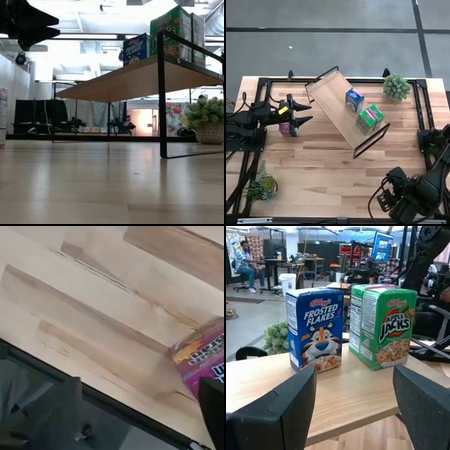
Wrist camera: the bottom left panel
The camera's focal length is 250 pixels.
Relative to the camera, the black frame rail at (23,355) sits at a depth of 33.5 centimeters.
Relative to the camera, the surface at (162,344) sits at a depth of 30.4 centimeters.
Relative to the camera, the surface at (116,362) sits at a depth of 31.7 centimeters.
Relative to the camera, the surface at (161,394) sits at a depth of 31.5 centimeters.
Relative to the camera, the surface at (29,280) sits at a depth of 31.7 centimeters.
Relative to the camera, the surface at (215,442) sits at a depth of 8.9 centimeters.
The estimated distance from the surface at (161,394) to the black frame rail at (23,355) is 19.0 centimeters.
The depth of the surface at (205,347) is 22.2 centimeters.
